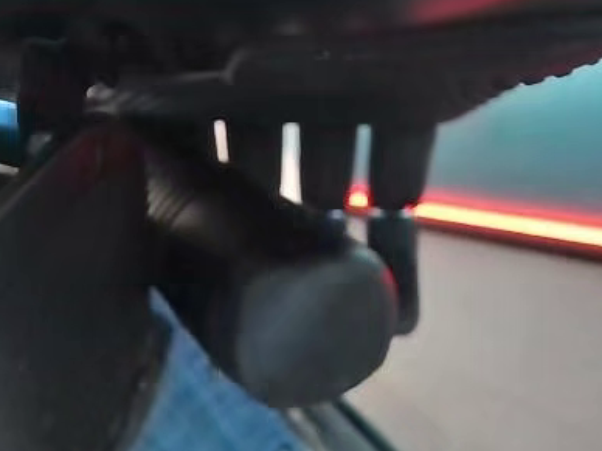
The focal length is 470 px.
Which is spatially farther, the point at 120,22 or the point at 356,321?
the point at 356,321

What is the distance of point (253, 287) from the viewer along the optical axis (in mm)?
72

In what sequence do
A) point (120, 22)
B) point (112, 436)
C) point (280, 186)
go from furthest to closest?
point (280, 186) → point (112, 436) → point (120, 22)

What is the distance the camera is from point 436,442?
1.804 feet

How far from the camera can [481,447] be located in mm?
527

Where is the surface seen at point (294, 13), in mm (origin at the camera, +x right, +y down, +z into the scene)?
(-1, -22, 52)

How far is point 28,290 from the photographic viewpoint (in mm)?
57

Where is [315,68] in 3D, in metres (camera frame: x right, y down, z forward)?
(0.002, -0.020, 0.064)

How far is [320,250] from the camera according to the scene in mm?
75

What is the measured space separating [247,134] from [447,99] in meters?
0.04

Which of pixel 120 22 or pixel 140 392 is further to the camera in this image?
pixel 140 392

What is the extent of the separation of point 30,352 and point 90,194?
0.90 inches

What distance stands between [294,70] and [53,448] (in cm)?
6.5

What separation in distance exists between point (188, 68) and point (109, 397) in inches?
2.08

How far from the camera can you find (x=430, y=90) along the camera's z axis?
7.2cm

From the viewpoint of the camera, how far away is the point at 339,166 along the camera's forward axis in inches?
4.11

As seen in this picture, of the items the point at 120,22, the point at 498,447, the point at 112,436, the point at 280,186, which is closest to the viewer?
the point at 120,22

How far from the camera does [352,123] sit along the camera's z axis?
3.29 inches

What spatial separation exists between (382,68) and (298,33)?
0.01 meters

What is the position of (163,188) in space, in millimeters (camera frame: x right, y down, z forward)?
(-24, -6, 82)

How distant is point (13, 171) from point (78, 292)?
0.060 feet

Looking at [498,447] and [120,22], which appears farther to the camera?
[498,447]

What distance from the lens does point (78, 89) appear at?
0.204 feet
